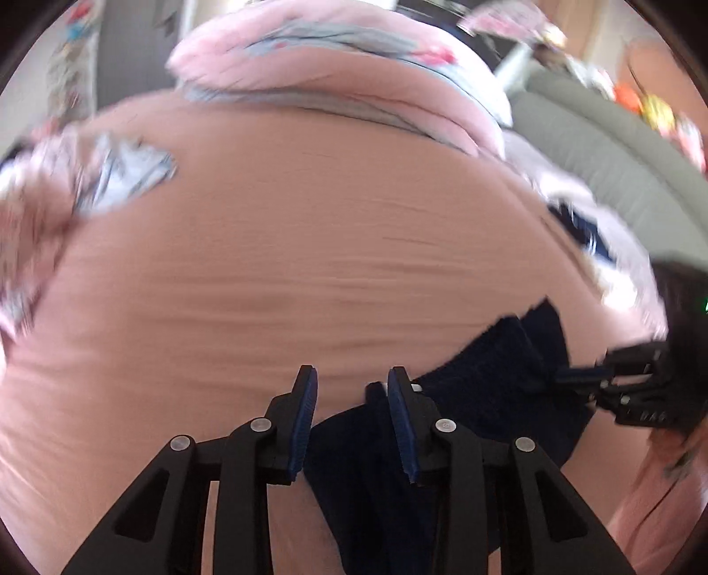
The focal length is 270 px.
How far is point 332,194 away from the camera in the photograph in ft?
0.938

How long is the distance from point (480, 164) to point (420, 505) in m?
0.558

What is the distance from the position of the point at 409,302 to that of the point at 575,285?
24.3cm

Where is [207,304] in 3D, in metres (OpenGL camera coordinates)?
(-0.102, -0.004, -0.174)

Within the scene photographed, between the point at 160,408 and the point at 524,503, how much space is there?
0.175 metres

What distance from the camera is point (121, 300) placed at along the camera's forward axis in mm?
162

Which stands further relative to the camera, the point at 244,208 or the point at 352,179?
the point at 352,179

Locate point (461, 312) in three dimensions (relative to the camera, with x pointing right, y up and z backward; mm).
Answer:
(87, -10, -202)

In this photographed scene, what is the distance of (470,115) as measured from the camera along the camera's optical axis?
0.566 meters

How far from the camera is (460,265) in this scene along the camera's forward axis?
0.239m

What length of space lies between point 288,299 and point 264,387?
0.216 ft

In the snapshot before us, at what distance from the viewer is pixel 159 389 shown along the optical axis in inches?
5.11

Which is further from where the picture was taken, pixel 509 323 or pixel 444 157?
pixel 444 157

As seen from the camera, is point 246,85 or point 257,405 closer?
point 257,405

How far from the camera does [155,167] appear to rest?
277 millimetres

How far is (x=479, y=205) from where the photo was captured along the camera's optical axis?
0.329m

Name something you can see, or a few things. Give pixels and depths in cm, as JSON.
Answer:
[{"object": "pink bed", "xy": [310, 230], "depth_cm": 24.0}]

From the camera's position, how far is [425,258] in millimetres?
237
